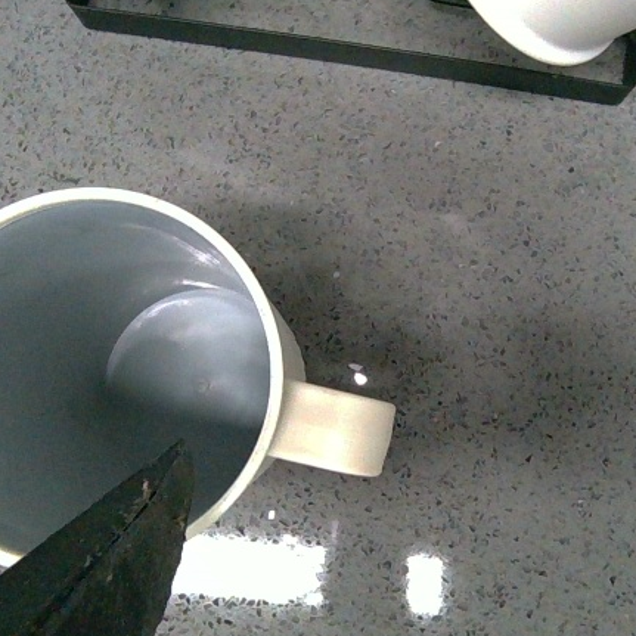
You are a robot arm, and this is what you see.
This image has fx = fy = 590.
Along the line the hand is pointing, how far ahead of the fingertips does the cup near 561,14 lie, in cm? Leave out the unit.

9.6

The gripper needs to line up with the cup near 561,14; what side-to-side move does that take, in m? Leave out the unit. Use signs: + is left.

-0.040

